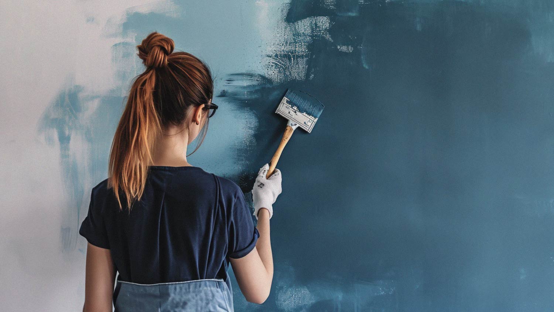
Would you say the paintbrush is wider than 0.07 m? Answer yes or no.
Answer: Yes
